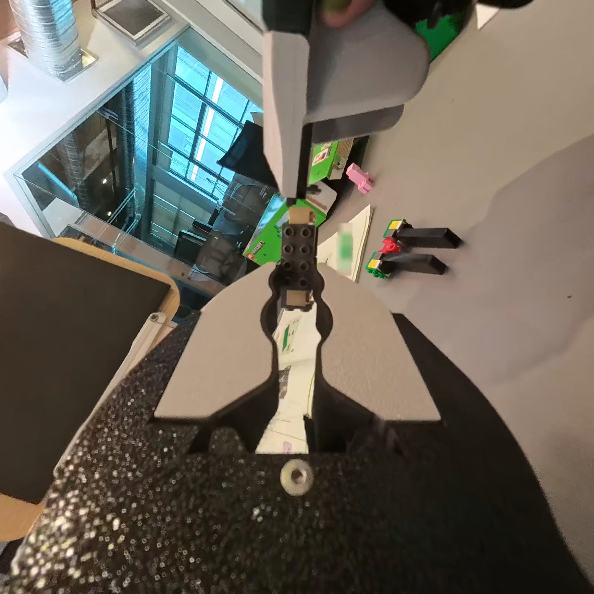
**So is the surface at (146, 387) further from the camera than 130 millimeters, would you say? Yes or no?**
No.

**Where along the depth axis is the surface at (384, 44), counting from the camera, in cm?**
Its depth is about 9.2 centimeters.

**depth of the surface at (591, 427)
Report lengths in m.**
It's roughly 0.103 meters from the lens.

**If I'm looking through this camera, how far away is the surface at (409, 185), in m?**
It's roughly 0.294 meters from the lens.

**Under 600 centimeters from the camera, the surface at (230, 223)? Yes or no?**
Yes.

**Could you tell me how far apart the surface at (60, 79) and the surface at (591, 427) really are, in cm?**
Roughly 384.3 centimeters in a straight line.

